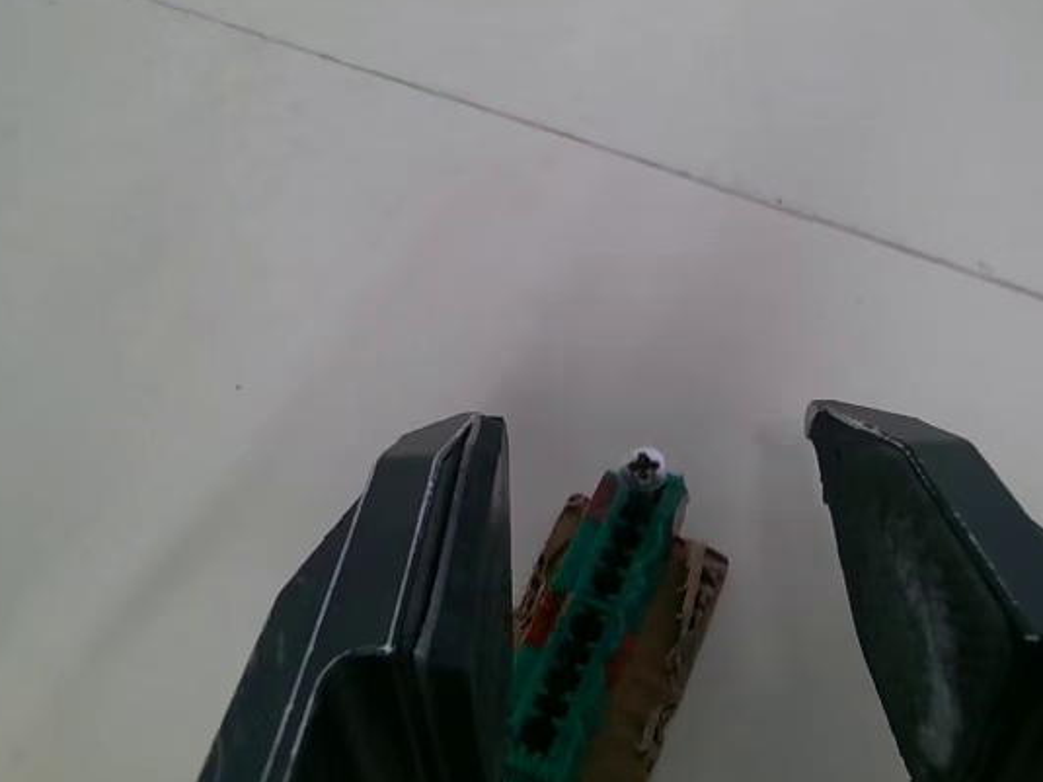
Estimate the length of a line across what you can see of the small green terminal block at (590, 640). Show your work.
Physical size ≈ 1.2 cm
Edge pixels: (533, 617), (624, 654)
Size in the image = sqrt((624 - 533)^2 + (654 - 617)^2) = 98 px
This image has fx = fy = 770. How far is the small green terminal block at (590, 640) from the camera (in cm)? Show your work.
Distance from the camera = focal length * physical size / size in the image = 770 * 1.2 / 98 = 9.4 cm
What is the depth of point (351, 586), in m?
0.062
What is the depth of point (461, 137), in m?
0.163
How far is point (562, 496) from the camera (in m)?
0.119
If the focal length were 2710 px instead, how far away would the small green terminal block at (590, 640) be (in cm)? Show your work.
Distance from the camera = focal length * physical size / size in the image = 2710 * 1.2 / 98 = 33.2 cm
